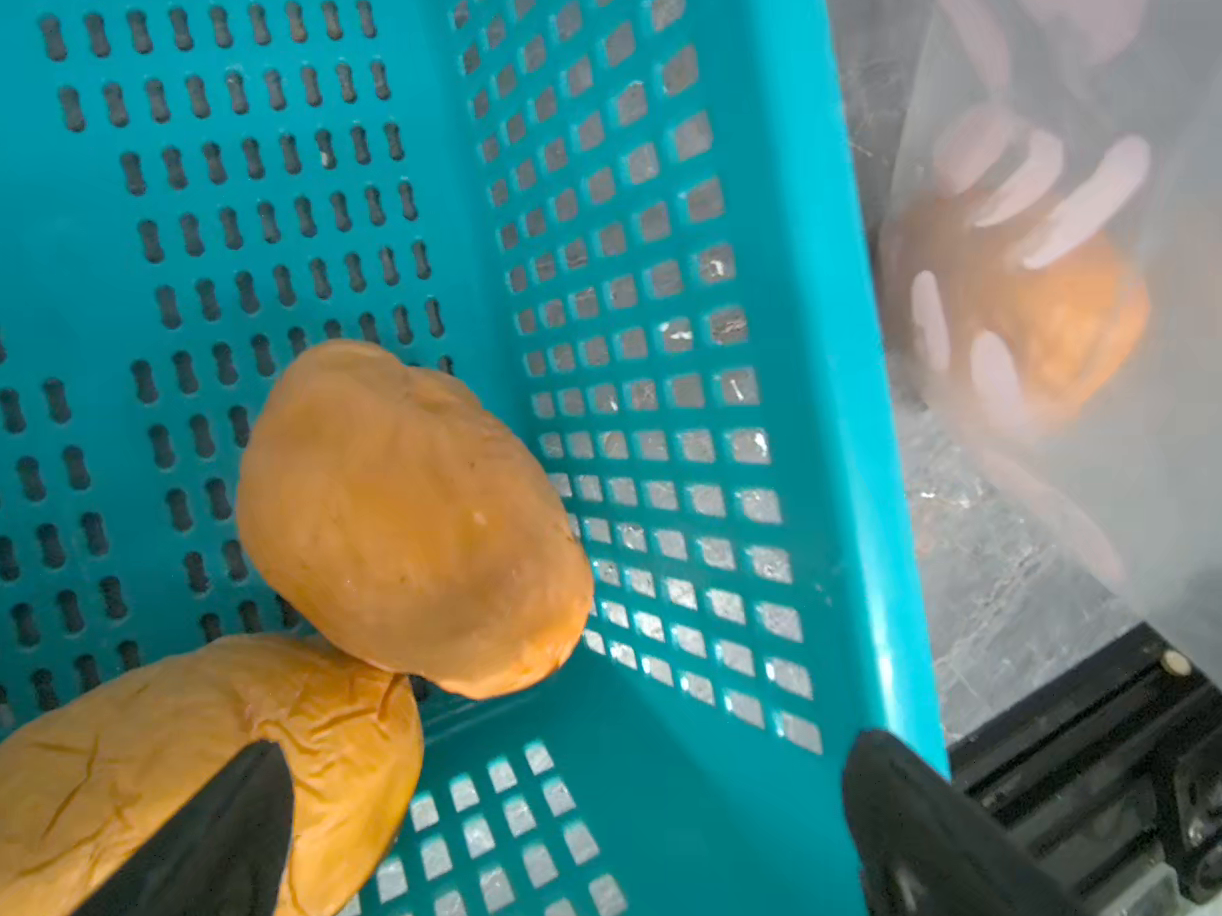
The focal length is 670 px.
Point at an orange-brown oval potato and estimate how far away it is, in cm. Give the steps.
Position in the image: (398, 509)
Edge pixels: (270, 395), (561, 663)
Apparent span = √((561 - 270)² + (663 - 395)²) = 396 px
Physical span ≈ 7.8 cm
Distance = focal length · physical span / apparent span = 670 · 7.8 / 396 = 13.2 cm
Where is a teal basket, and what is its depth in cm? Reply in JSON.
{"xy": [97, 97], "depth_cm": 15.7}
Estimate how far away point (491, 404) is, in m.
0.19
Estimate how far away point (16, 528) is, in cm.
15.4
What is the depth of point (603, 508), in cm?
16.7
